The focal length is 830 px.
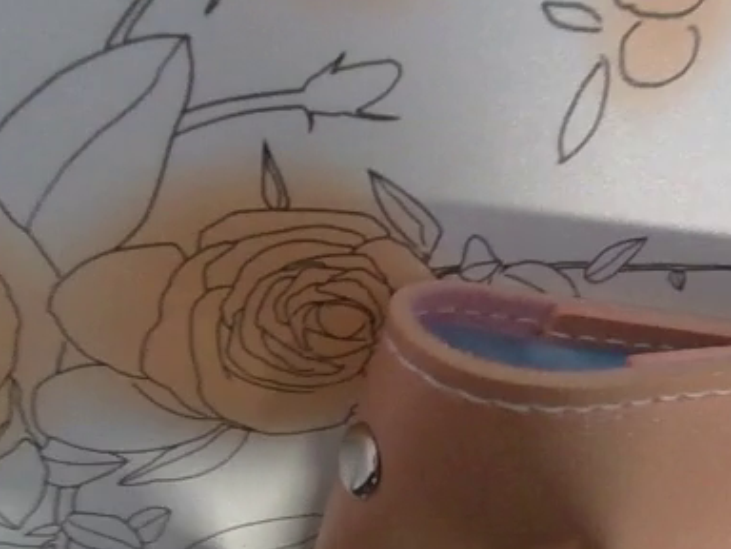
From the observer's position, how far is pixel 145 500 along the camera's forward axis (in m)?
0.084

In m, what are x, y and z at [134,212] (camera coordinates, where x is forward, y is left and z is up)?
(0.066, 0.018, 0.005)

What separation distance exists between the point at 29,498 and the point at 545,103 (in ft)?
0.202

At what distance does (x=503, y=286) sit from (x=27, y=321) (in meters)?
0.042

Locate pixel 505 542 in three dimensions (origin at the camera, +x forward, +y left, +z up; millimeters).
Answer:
(81, -14, -27)

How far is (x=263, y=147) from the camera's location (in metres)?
0.064

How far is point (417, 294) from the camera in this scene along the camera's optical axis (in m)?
0.074

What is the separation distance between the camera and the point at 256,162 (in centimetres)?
6.5

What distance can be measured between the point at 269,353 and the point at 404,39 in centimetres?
3.1

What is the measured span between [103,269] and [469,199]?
3.1cm

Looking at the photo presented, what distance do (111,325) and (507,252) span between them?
1.39 inches

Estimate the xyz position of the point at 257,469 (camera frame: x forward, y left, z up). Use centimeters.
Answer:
(8.5, 1.1, -2.0)

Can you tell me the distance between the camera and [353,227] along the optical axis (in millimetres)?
70

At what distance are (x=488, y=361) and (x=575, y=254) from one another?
1.4 cm

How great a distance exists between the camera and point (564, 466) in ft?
0.249

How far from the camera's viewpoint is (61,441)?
0.255 feet

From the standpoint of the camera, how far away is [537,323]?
3.06 inches

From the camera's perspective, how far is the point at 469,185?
0.070 meters
